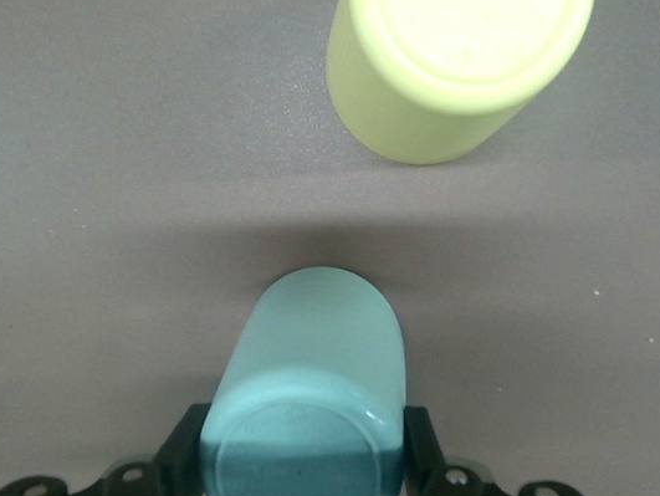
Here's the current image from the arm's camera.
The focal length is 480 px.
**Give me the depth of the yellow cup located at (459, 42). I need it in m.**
0.11m

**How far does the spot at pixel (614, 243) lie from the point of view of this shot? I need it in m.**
0.19m

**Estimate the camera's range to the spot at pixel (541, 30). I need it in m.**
0.11m

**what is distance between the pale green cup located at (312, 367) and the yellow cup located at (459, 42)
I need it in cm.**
9cm

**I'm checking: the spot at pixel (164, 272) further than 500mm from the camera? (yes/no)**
no

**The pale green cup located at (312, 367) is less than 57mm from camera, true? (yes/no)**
no

